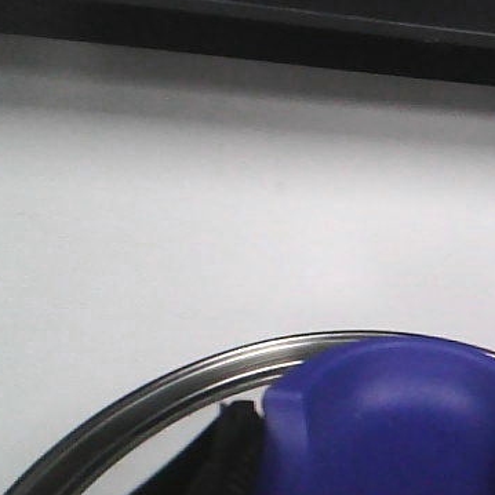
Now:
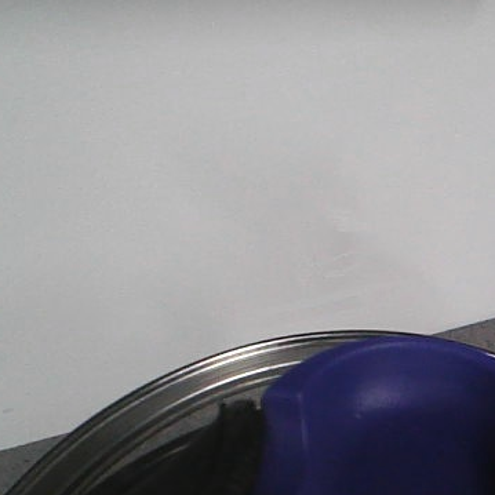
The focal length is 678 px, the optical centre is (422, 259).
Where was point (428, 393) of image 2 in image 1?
moved
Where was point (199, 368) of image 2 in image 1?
moved
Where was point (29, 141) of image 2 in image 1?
[450, 278]
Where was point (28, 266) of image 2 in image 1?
hidden
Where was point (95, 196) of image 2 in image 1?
[479, 323]
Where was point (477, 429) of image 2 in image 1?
moved
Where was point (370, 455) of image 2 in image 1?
moved
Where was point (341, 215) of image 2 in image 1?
out of view
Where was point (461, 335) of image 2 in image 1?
out of view
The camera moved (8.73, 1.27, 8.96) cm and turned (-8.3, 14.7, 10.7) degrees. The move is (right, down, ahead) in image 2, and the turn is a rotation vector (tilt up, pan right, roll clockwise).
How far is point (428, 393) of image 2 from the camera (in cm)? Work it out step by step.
In image 1: it moved, so can't triangulate
Depth ≈ 12.5 cm
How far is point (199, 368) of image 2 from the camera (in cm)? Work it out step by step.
In image 1: it moved, so can't triangulate
Depth ≈ 17.9 cm
